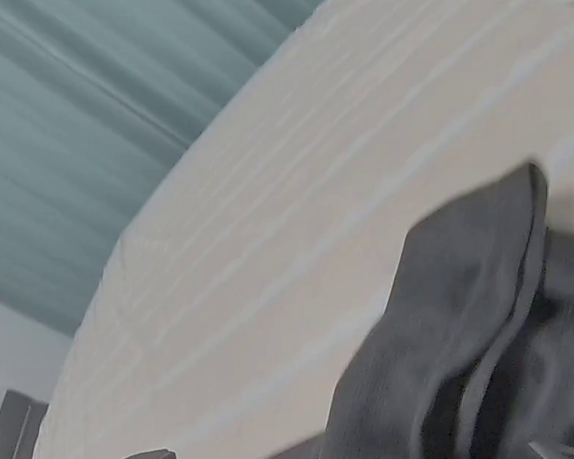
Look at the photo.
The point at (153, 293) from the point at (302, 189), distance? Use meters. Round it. 0.34 m
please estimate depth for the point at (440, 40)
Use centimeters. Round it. 30 cm
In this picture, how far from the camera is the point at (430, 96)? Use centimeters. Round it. 26 cm
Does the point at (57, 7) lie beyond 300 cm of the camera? no
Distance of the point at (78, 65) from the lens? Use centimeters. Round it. 128 cm
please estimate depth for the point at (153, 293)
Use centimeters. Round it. 57 cm
